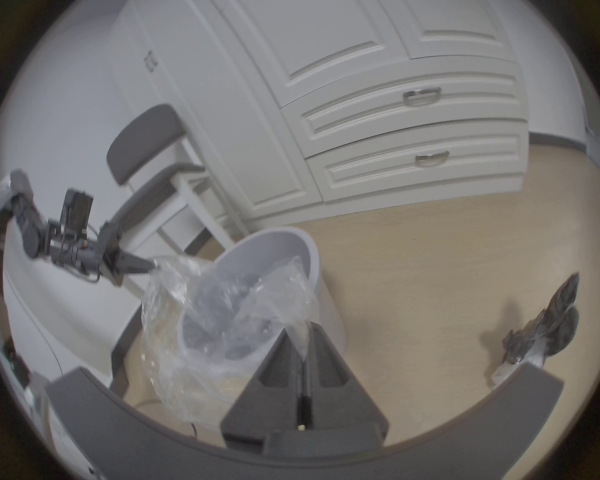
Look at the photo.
3D distance between the point at [411, 194] and the point at [171, 195] - 0.701 metres
the point at [277, 210]-the point at [171, 195] closer to camera - The point at [171, 195]
estimated depth of the point at [380, 345] - 0.259 metres
the point at [307, 173] z distance from camera - 0.557 metres
Euclidean the point at [307, 173]–the point at [297, 178] - 0.049 metres
depth of the point at [262, 182] - 0.642 metres
camera-to-point at [297, 178] distance - 0.586 metres
